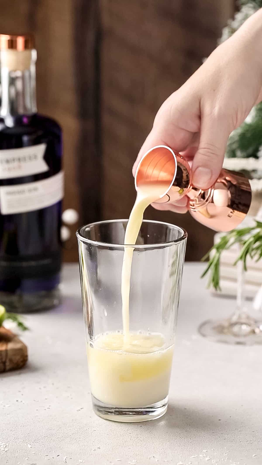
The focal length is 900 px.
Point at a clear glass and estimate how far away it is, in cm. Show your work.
Location: (148, 316)
Edges: (125, 220), (128, 421)
Size in the image = √((128 - 125)² + (421 - 220)²) = 201 px
Real size ≈ 15.7 cm
Distance from the camera = focal length × real size / size in the image = 900 × 15.7 / 201 = 70.3 cm
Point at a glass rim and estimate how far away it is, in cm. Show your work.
Location: (132, 246)
Edges: (76, 235), (186, 236)
Size in the image = √((186 - 76)² + (236 - 235)²) = 110 px
Real size ≈ 8.4 cm
Distance from the camera = focal length × real size / size in the image = 900 × 8.4 / 110 = 68.7 cm
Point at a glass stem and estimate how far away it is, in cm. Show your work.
Location: (239, 290)
Edges: (238, 319), (239, 244)
Size in the image = √((239 - 238)² + (319 - 244)²) = 75 px
Real size ≈ 7.8 cm
Distance from the camera = focal length × real size / size in the image = 900 × 7.8 / 75 = 93.6 cm
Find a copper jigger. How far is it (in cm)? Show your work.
Location: (201, 202)
Edges: (140, 161), (246, 213)
Size in the image = √((246 - 140)² + (213 - 161)²) = 118 px
Real size ≈ 10.0 cm
Distance from the camera = focal length × real size / size in the image = 900 × 10.0 / 118 = 76.3 cm
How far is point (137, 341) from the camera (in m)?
0.701
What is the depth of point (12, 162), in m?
0.935
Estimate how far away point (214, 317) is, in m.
0.955
